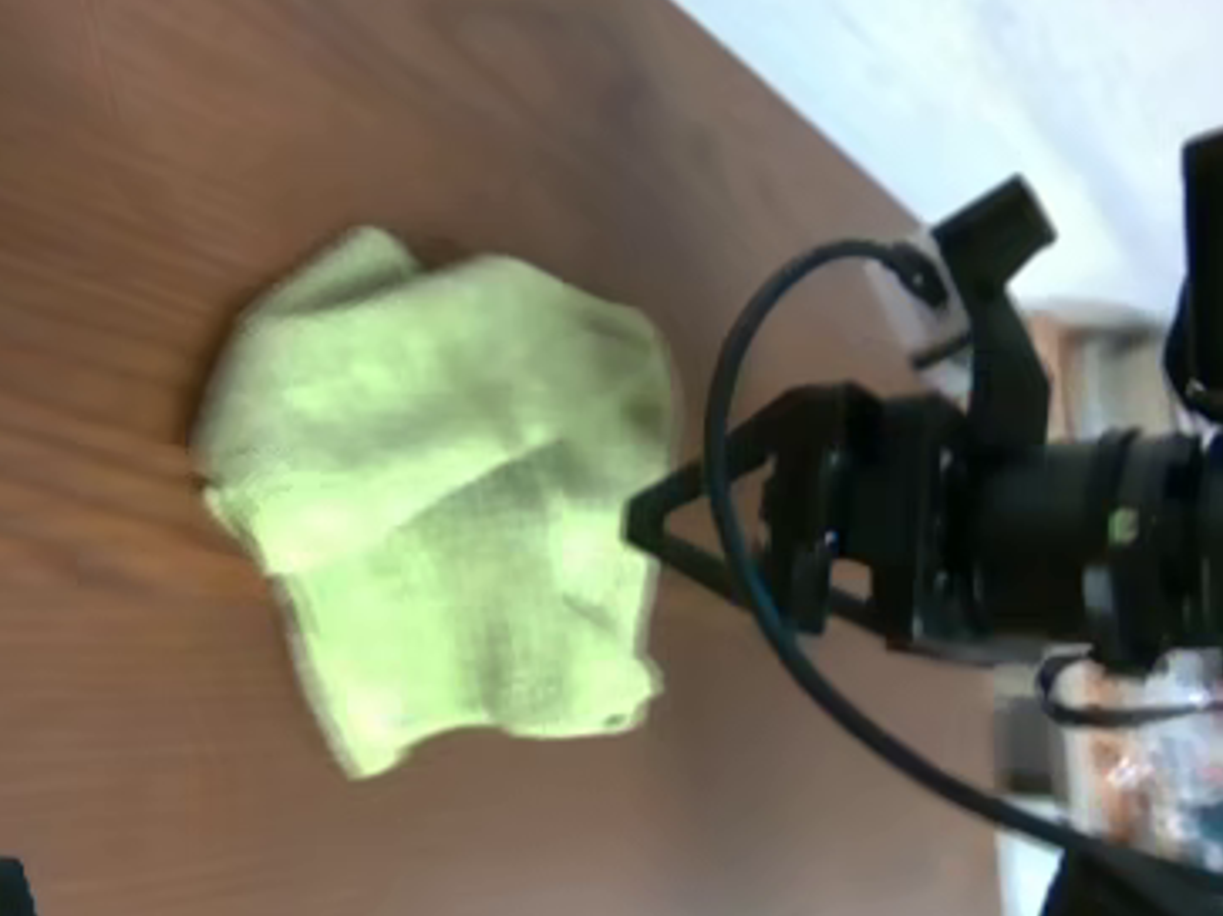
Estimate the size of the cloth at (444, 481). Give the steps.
True span ≈ 17.9 cm
Edge pixels: (402, 246), (489, 727)
Span in the image = √((489 − 402)² + (727 − 246)²) = 489 px
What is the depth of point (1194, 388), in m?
0.248
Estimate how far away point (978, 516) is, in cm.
29.0
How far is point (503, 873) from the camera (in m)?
0.427
